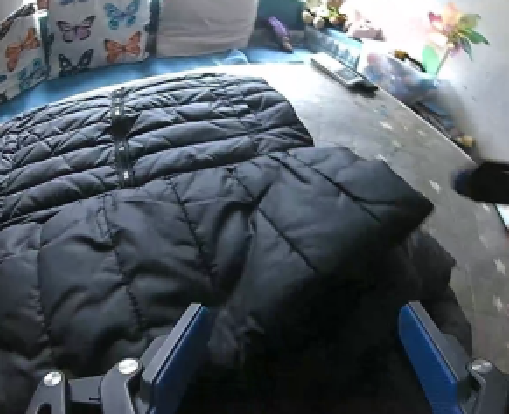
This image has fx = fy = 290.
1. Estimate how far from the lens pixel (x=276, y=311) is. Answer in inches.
6.9 in
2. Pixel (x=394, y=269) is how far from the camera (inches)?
8.1 in
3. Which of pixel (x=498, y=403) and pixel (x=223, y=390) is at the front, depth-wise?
pixel (x=498, y=403)
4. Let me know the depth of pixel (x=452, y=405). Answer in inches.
2.1 in
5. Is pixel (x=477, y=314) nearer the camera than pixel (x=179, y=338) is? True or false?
false
